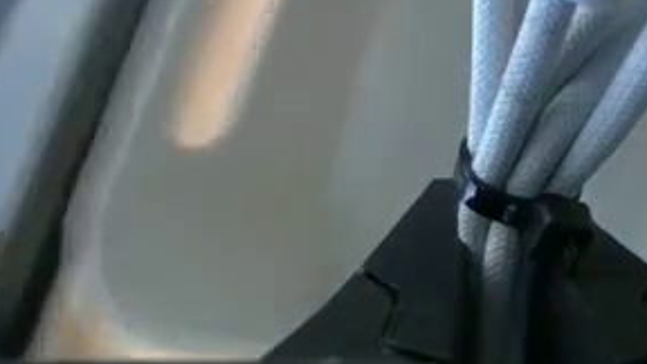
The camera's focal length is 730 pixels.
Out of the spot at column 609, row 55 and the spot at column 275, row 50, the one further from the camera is the spot at column 275, row 50.
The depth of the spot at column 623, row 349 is 2.3 in.
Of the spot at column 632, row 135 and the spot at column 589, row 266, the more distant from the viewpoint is the spot at column 632, row 135.
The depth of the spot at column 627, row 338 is 2.4 in.
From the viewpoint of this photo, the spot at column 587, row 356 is 2.5 in away.
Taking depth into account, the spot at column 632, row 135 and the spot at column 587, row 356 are 5.3 in apart.
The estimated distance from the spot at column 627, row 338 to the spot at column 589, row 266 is 0.6 in.
